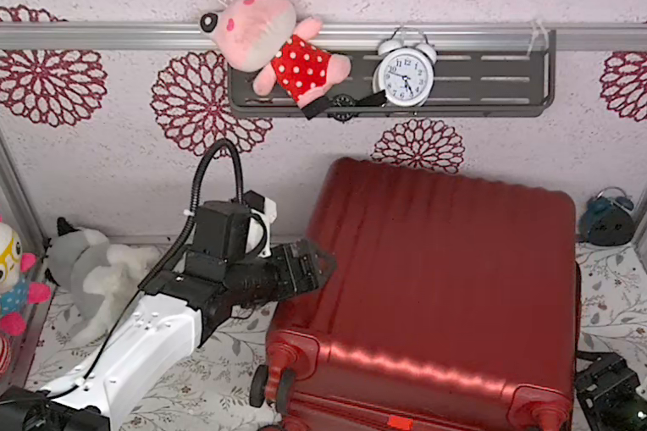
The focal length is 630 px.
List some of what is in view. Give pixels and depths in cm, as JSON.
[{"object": "white twin-bell alarm clock", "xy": [406, 63], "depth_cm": 92.1}, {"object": "pink frog plush toy", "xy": [266, 37], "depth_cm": 84.9}, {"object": "grey white plush dog", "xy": [82, 262], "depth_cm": 107.6}]
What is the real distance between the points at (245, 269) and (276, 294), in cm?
5.7
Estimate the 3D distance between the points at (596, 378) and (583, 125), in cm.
52.1
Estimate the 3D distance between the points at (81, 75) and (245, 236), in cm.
50.3
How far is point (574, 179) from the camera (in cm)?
117.4
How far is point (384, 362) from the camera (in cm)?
78.4
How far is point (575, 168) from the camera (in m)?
1.166
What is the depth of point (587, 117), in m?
1.088
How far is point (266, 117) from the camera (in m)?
1.082
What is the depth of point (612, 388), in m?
0.772
